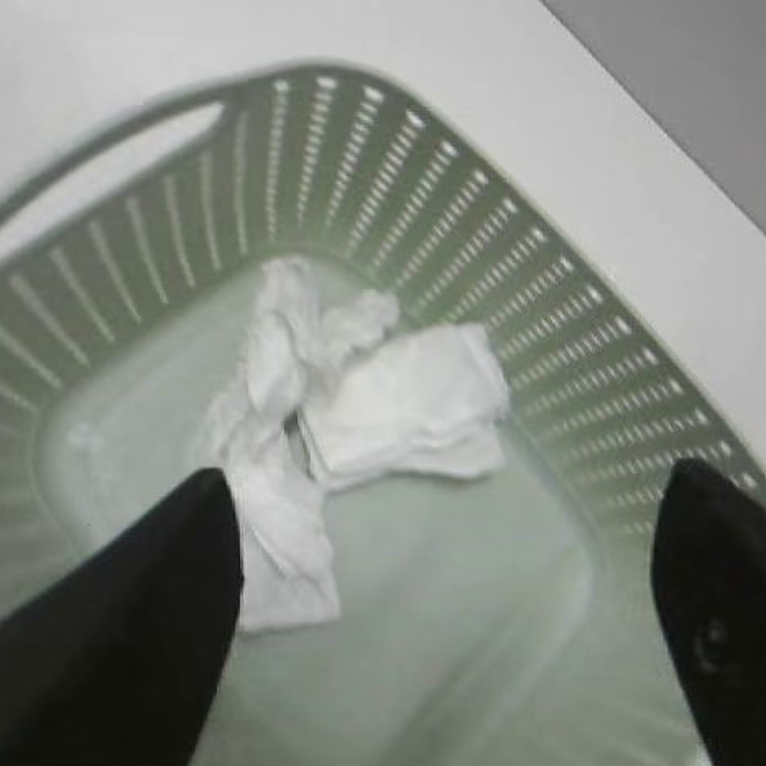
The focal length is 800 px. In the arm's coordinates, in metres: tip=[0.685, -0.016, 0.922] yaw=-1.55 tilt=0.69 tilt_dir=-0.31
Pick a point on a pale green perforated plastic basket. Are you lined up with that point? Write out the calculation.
Pale green perforated plastic basket: at (493, 656)
Where the gripper would land if it went straight down: (305, 542)
Error right in the picture ≈ 0.079 m
Error up in the picture ≈ -0.048 m
Picture right, in the arm's axes = (cos(yaw), sin(yaw)) = (cos(-1.55), sin(-1.55)) = (0.021, -1.000)
Picture up, in the arm's axes = (-sin(yaw), cos(yaw)) = (1.000, 0.021)
Move = error right × picture right + error up × picture up = 0.079 × (0.021, -1.000) + (-0.048) × (1.000, 0.021) = (-0.046, -0.080) m
New position = tip + move = (0.685, -0.016) + (-0.046, -0.080) = (0.639, -0.096) m
Distance to move = √((-0.046)² + (-0.080)²) = 0.092 m
Lined up (within 0.02 m)? 0.092 ≥ 0.02, so no
